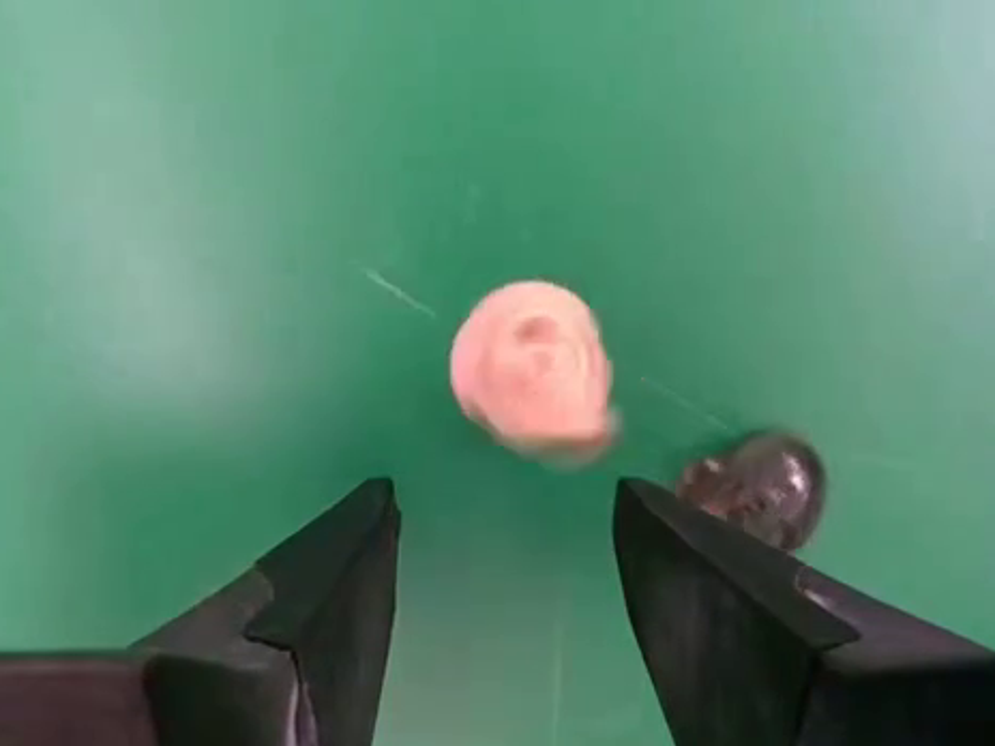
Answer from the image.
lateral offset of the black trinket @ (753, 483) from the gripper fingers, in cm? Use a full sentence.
In the left-right direction, the black trinket @ (753, 483) is displaced from the claw by 4.3 centimetres right.
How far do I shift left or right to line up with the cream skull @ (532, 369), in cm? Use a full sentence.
The side offset from the fingertips to the cream skull @ (532, 369) works out to 0.5 centimetres right.
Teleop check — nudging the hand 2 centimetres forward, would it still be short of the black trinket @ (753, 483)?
no
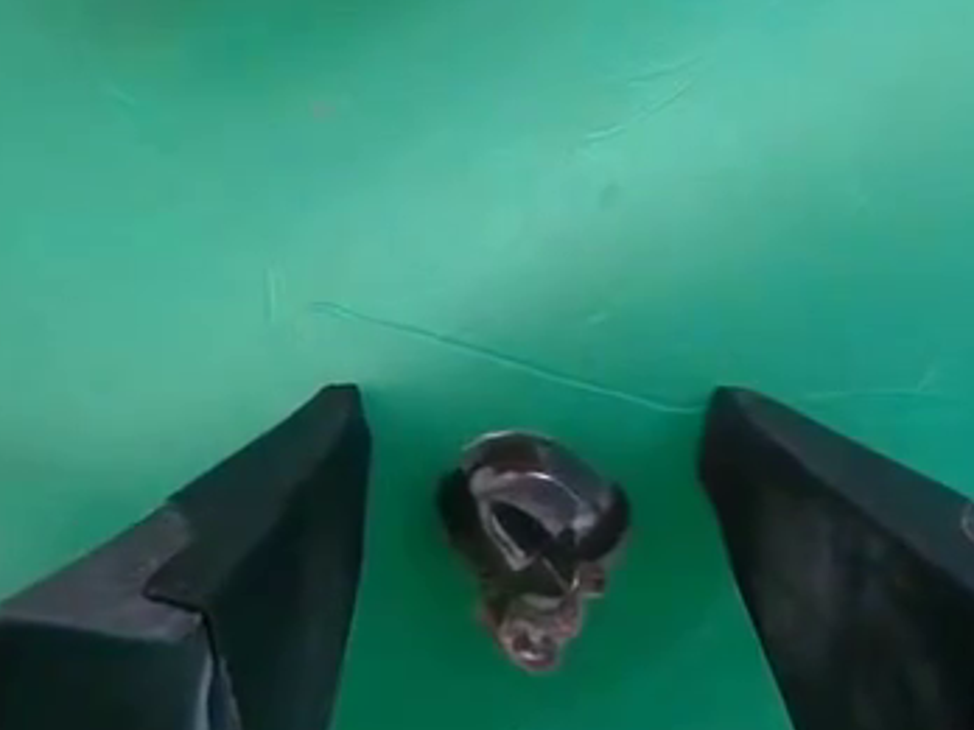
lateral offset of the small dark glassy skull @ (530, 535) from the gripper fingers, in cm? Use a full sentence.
In the left-right direction, the small dark glassy skull @ (530, 535) is displaced from the claw by 0.2 centimetres left.
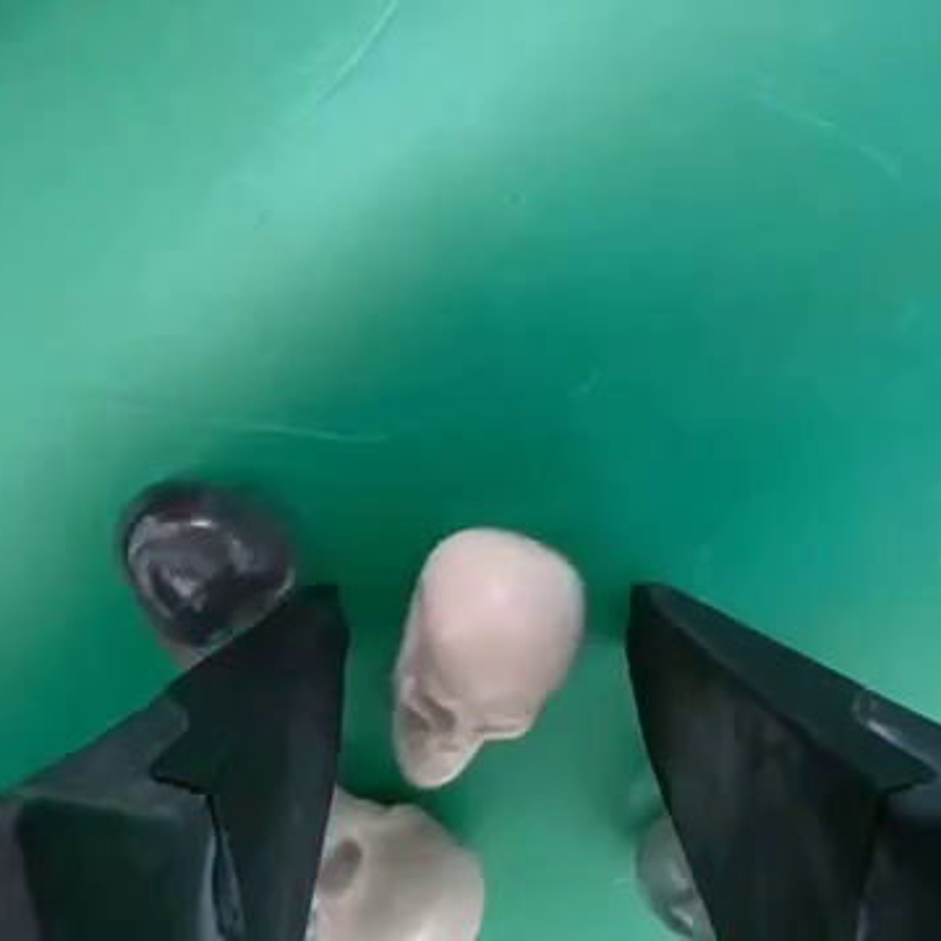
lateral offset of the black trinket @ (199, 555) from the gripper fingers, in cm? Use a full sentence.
In the left-right direction, the black trinket @ (199, 555) is displaced from the claw by 3.4 centimetres left.
